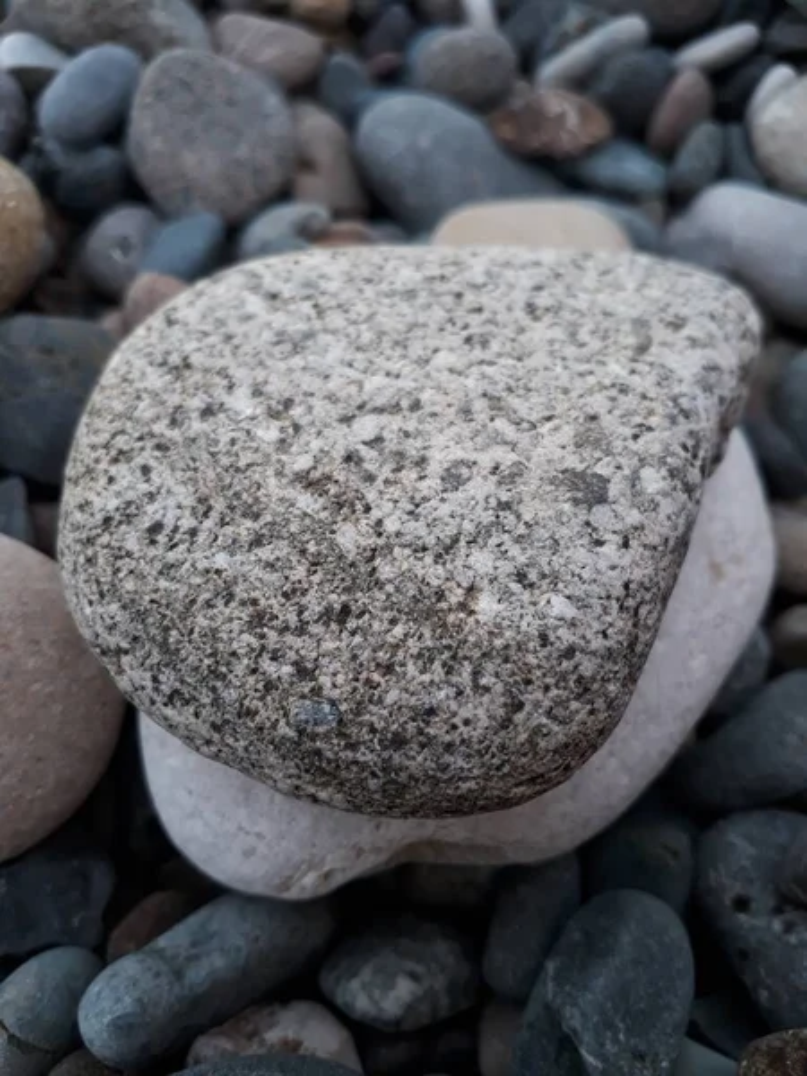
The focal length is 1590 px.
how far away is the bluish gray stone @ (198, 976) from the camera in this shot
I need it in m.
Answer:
0.282
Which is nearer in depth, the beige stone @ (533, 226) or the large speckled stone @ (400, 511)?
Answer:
large speckled stone
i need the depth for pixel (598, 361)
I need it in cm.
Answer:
28.4
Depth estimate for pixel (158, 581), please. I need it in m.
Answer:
0.266
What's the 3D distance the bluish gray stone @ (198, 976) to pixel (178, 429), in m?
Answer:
0.097
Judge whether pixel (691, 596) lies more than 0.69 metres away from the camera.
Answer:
nope
